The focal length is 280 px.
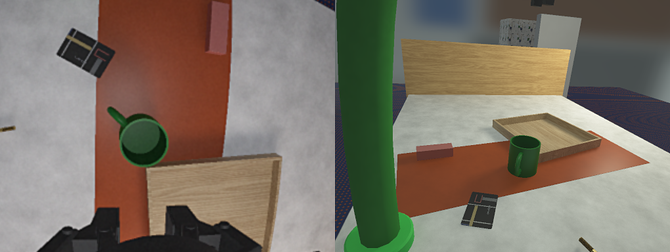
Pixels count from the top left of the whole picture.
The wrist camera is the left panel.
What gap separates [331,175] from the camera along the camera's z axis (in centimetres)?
57.6

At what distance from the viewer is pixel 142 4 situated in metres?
0.46

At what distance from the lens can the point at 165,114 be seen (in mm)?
491

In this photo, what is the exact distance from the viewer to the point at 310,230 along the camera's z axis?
0.59m

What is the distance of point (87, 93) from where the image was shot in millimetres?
463

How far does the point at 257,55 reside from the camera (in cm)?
50.4

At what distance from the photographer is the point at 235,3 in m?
0.48

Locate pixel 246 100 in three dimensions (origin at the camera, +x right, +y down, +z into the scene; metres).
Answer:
(0.144, -0.049, 0.513)

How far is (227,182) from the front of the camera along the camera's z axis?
1.728ft
